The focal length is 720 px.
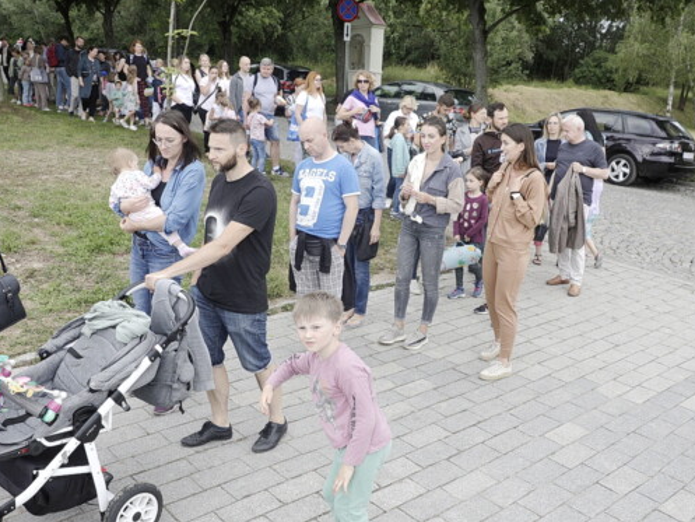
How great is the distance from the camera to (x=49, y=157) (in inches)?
520

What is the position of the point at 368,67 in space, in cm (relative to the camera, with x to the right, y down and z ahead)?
(76, -707, 2640)

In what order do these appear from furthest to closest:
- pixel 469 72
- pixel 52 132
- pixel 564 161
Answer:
pixel 469 72, pixel 52 132, pixel 564 161

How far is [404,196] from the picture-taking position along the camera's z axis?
6183mm

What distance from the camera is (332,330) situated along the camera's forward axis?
3187 mm

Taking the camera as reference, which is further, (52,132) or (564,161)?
(52,132)

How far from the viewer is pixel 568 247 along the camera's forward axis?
7695mm

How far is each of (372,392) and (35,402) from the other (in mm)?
1627

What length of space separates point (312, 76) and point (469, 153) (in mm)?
3078

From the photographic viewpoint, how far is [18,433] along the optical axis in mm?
3301

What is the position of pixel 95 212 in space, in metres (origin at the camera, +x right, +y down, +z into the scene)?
(-3.39, -0.66, 9.64)

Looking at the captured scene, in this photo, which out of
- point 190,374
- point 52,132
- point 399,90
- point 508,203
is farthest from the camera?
point 399,90

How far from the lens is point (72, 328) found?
12.3 feet

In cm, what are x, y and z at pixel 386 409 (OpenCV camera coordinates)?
(28, 106, 515)

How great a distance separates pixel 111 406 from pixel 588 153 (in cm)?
588

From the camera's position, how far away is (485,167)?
7920mm

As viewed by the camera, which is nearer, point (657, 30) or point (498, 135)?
point (498, 135)

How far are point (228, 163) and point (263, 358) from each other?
122cm

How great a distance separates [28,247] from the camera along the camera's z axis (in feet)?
26.7

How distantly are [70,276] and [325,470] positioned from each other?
4.23 meters

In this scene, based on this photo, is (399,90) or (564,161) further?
(399,90)

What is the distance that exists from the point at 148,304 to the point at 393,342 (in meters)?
2.31

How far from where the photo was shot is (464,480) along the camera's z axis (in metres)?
4.30
